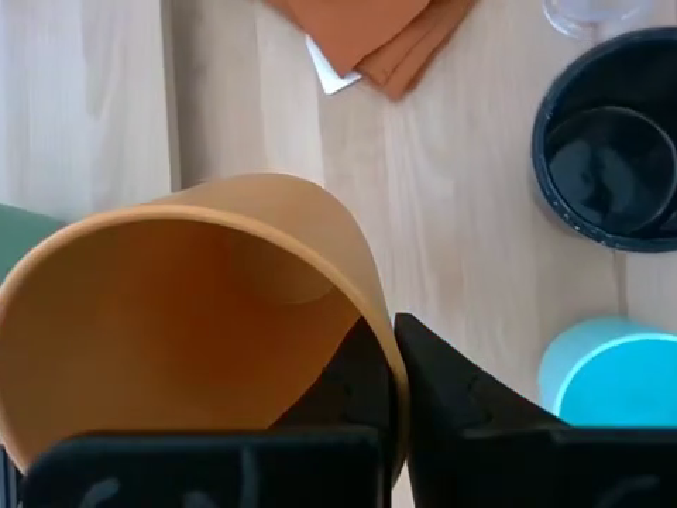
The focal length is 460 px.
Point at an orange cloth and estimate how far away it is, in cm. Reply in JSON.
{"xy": [380, 37], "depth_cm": 31.6}
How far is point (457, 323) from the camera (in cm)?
31.2
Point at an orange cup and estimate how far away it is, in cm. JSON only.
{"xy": [177, 312], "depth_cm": 14.3}
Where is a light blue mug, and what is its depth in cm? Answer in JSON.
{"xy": [628, 376], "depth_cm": 27.2}
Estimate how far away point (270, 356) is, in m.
0.16
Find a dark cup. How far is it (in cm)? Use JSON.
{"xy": [662, 133], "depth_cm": 27.9}
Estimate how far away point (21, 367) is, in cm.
9.0
